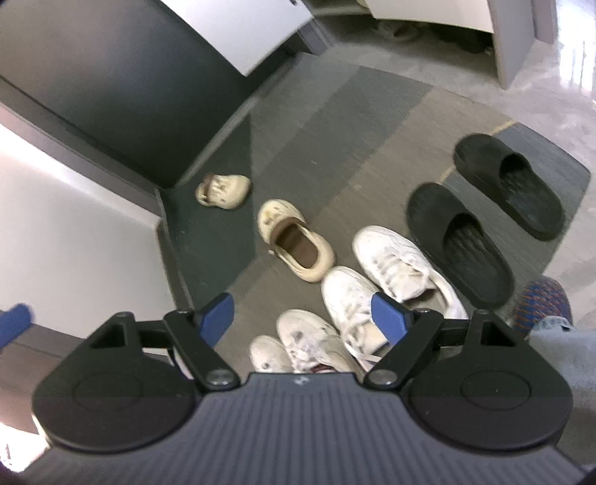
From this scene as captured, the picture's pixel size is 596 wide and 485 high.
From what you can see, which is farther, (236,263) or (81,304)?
(236,263)

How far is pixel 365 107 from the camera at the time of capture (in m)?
0.749

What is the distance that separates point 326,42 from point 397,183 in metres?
0.811

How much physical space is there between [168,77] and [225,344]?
1.038 metres

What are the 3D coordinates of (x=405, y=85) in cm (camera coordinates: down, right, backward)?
(-43.4, 30.4, -69.7)

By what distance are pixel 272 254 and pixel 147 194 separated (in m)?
0.635

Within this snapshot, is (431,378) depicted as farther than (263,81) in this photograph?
No

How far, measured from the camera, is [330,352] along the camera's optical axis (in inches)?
17.59

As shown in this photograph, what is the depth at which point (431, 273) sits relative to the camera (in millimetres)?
392

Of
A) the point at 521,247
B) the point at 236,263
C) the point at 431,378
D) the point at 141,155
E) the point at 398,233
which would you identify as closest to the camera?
the point at 431,378

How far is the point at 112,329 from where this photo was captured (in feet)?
0.232

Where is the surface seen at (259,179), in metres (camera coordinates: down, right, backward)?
(-0.173, -0.141, -0.884)

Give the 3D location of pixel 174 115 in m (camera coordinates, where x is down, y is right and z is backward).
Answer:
(-0.509, -0.555, -1.034)

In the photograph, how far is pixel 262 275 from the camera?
718mm

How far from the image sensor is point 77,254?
1.919 feet

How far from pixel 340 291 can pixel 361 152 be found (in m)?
0.379

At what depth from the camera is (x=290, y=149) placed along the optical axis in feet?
2.803

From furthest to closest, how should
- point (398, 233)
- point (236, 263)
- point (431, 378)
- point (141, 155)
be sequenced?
point (141, 155)
point (236, 263)
point (398, 233)
point (431, 378)

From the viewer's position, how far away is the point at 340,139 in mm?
753

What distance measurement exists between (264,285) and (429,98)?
2.208 feet

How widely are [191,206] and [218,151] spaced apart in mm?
262

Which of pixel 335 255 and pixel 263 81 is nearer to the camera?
pixel 335 255

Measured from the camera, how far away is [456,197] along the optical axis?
476 millimetres
